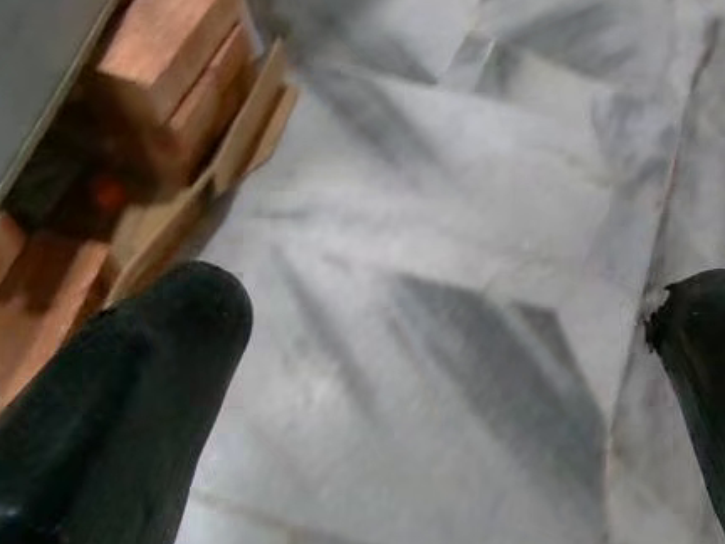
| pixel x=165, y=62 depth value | 29.8 inches |
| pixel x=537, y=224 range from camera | 35.3 inches |
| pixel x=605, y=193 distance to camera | 36.2 inches |
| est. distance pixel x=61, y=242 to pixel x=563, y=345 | 23.6 inches |
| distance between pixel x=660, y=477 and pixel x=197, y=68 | 28.0 inches |
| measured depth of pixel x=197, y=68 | 31.9 inches |
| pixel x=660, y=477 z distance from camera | 29.4 inches |
